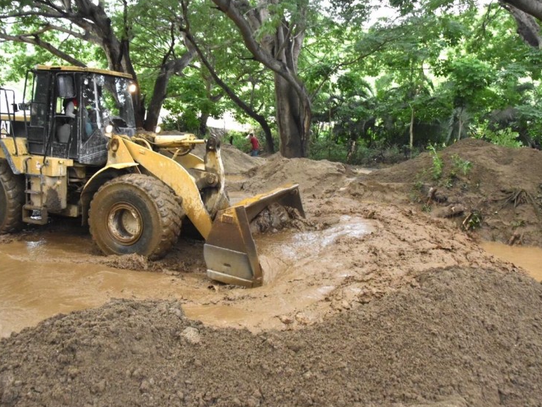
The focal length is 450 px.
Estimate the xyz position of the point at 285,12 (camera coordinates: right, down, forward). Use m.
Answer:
(0.41, -5.30, 12.46)

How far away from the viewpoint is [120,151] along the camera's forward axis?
5.71 metres

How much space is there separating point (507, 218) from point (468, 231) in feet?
2.50

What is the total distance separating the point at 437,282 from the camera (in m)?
4.07

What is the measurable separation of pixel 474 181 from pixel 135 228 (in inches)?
255

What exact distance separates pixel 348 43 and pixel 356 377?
16750 mm

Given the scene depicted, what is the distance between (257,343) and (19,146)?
500cm

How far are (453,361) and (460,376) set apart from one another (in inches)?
5.9

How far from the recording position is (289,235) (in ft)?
20.7

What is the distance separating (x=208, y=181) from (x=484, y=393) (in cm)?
405

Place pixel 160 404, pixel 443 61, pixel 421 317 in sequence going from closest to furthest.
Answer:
pixel 160 404 < pixel 421 317 < pixel 443 61

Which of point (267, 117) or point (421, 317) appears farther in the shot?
point (267, 117)

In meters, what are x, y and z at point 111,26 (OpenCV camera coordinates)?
(-5.10, -5.64, 14.26)

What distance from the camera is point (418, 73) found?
17810 millimetres

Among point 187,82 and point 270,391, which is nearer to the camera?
point 270,391

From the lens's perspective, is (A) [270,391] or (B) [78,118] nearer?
(A) [270,391]

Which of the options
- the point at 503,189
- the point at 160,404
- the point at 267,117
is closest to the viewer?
the point at 160,404

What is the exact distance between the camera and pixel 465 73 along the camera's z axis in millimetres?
13978

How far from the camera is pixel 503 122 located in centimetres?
1600

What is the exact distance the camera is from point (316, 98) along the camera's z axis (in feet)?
66.8

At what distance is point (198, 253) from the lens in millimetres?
5844

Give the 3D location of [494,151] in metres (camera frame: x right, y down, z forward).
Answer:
(4.64, -1.07, 9.45)

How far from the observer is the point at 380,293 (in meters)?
4.04
